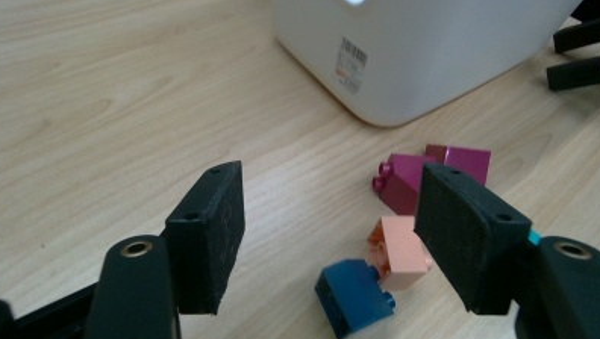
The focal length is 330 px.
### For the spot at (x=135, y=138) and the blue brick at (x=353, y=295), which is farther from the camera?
spot at (x=135, y=138)

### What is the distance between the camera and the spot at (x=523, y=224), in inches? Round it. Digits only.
3

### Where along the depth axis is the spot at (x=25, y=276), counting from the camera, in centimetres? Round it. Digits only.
17

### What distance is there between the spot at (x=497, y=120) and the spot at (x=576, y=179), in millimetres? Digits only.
73

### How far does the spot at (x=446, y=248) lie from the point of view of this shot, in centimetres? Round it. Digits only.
8

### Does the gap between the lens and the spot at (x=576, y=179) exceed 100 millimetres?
yes

